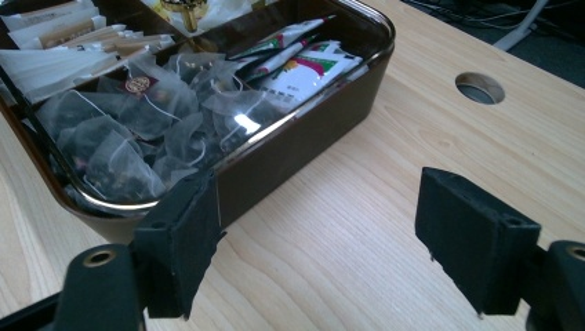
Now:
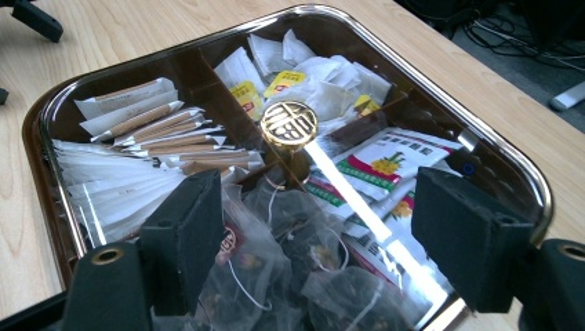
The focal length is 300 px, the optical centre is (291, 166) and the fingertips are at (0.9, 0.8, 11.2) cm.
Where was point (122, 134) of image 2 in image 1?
[51, 46]
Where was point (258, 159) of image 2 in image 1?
[169, 39]
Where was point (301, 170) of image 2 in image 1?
[207, 47]
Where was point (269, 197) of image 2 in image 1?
[177, 58]
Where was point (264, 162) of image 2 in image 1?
[174, 41]
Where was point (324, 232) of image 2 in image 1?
[221, 72]
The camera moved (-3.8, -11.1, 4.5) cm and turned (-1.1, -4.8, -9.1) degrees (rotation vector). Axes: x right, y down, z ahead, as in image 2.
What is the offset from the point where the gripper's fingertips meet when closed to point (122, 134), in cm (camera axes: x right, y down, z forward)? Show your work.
Same point in image 1: (51, 46)
Lens distortion: small
Without the rotation = (51, 46) rotated by (1.1, 4.8, 9.1) degrees = (109, 14)
Parallax in y = 14 - 134 = -120 px
Pixels from centre = 14 - 166 = -152 px
Depth = (focal length · move down - pixels from centre · move ahead) / parallax = (300 · (-11.1) - (-152) · 4.5) / (-120) = (-3330 - (-684)) / (-120) = -2646 / (-120) = 22.1 cm
Right of the camera = (x - centre x) · depth / focal length = (122 - 291) · 22.1 / 300 = -12.4 cm
Down from the camera = (y - centre y) · depth / focal length = (134 - 166) · 22.1 / 300 = -2.4 cm
From the fingertips = (right, down, depth) - fingertips = (-12.4, -2.4, 22.1) - (0.9, 0.8, 11.2) = (-13.3, -3.2, 10.9) cm
Is that point where the fingertips would close? no
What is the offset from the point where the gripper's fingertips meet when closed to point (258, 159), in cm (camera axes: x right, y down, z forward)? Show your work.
Same point in image 1: (169, 39)
Lens distortion: small
Without the rotation = (169, 39) rotated by (1.1, 4.8, 9.1) degrees = (218, 20)
Parallax in y = 20 - 159 = -139 px
Pixels from centre = 20 - 166 = -146 px
Depth = (focal length · move down - pixels from centre · move ahead) / parallax = (300 · (-11.1) - (-146) · 4.5) / (-139) = (-3330 - (-657)) / (-139) = -2673 / (-139) = 19.2 cm
Right of the camera = (x - centre x) · depth / focal length = (258 - 291) · 19.2 / 300 = -2.1 cm
Down from the camera = (y - centre y) · depth / focal length = (159 - 166) · 19.2 / 300 = -0.4 cm
From the fingertips = (right, down, depth) - fingertips = (-2.1, -0.4, 19.2) - (0.9, 0.8, 11.2) = (-3.0, -1.2, 8.0) cm
Is that point where the fingertips would close? no
